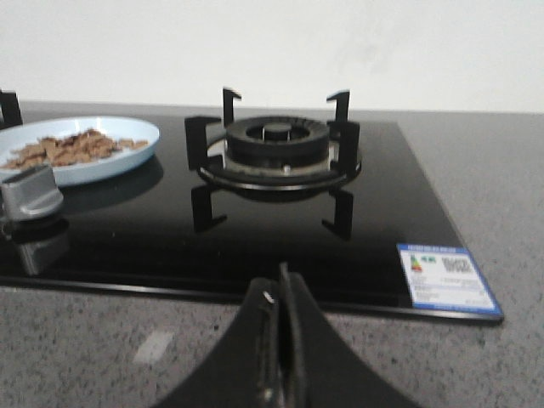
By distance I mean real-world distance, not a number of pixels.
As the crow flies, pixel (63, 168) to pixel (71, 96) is 17.8 in.
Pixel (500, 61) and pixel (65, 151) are 24.4 in apart.
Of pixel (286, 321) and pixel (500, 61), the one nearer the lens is pixel (286, 321).
